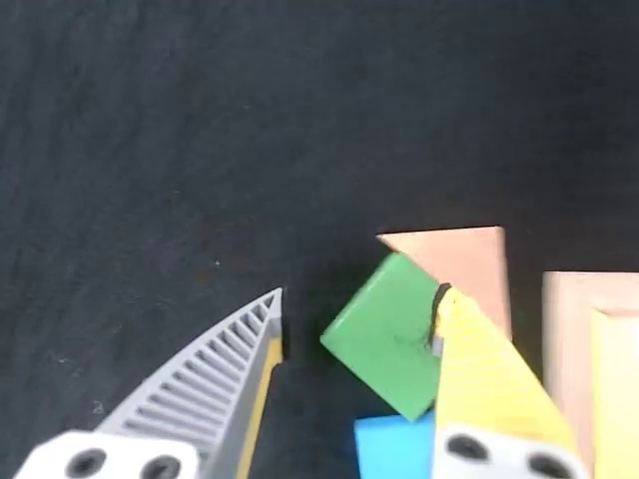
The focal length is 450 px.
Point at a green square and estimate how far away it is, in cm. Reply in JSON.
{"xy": [385, 338], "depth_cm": 13.2}
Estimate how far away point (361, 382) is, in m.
0.14
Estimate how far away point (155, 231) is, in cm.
13.9
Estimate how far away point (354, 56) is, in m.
0.14
